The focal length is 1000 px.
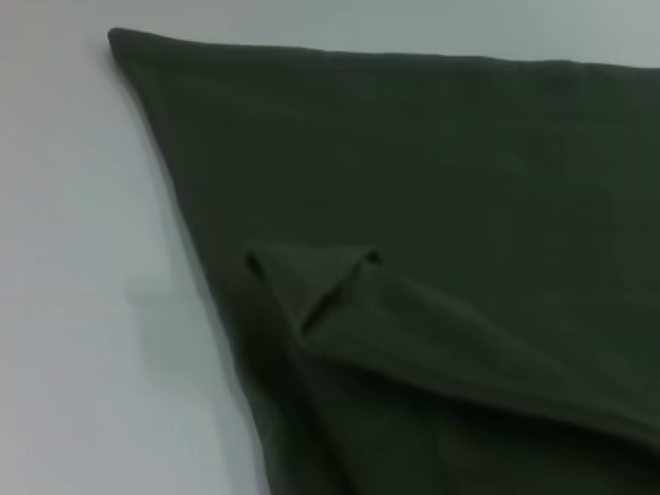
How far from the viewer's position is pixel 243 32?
19.20 inches

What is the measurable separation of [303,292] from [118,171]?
0.328 ft

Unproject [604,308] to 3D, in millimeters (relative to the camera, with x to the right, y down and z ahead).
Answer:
(96, 21, 353)

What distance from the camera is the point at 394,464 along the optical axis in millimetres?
265

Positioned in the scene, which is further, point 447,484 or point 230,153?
point 230,153

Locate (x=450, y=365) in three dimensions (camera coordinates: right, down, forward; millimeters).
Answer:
(36, 35, 300)

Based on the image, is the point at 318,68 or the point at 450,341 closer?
the point at 450,341

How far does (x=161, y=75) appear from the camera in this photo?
0.433 metres

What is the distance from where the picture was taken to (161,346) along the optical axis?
0.293m

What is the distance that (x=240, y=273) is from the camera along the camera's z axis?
0.326m

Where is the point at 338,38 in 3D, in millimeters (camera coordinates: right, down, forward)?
(4, -103, 506)

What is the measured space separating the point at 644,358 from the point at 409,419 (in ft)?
0.321

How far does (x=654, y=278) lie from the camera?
0.376 metres

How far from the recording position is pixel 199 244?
0.336 m

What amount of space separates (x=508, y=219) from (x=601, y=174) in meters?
0.071

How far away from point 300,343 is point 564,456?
0.081 m

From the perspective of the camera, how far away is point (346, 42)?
50.4 centimetres

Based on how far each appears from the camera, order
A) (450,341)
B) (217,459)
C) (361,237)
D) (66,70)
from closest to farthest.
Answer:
(217,459)
(450,341)
(361,237)
(66,70)

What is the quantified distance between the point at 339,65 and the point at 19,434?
273 millimetres

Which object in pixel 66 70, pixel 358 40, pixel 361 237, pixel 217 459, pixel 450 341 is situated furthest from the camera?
pixel 358 40

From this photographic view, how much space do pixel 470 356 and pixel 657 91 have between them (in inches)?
11.11

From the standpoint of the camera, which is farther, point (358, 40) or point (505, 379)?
point (358, 40)

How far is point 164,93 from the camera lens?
0.420 meters
